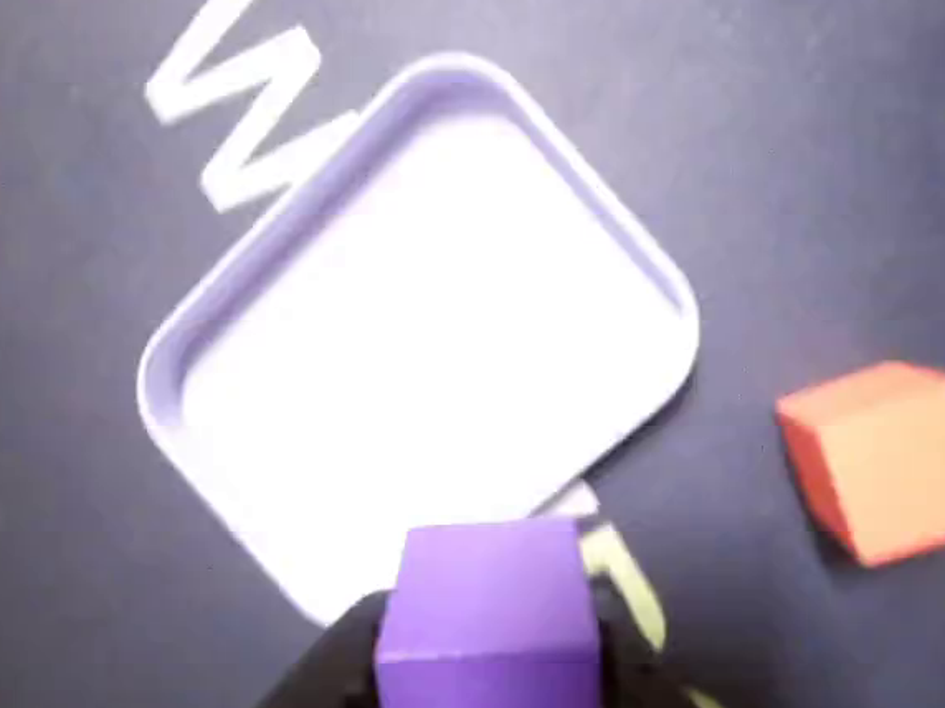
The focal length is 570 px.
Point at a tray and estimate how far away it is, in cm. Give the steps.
Position in the image: (223, 332)
Edges: (215, 510), (600, 180)
Size in the image = sqrt((600 - 215)^2 + (510 - 180)^2) = 507 px
Physical size: about 11.4 cm
Depth = focal length * physical size / size in the image = 570 * 11.4 / 507 = 12.8 cm
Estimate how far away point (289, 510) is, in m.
0.143
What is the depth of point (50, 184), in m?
0.145
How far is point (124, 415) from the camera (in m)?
0.149
